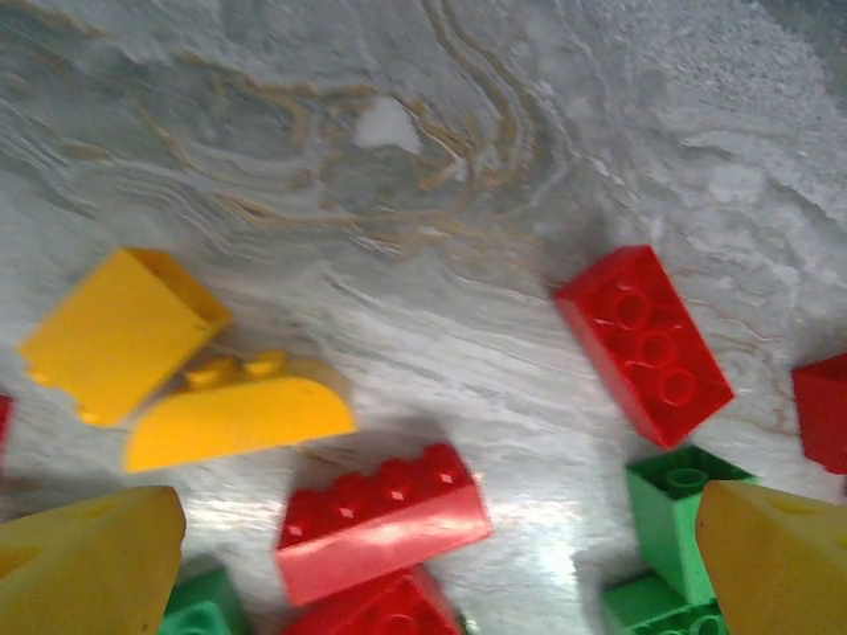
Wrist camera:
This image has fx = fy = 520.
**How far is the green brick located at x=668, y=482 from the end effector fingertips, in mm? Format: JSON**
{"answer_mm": 129}

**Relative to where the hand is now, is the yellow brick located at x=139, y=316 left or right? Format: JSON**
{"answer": "left"}

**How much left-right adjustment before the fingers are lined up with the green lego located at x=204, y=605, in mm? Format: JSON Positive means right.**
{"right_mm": -73}

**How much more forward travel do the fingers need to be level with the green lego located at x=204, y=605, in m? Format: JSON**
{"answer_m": 0.038}

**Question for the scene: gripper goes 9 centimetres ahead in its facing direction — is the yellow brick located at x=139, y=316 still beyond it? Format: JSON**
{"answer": false}

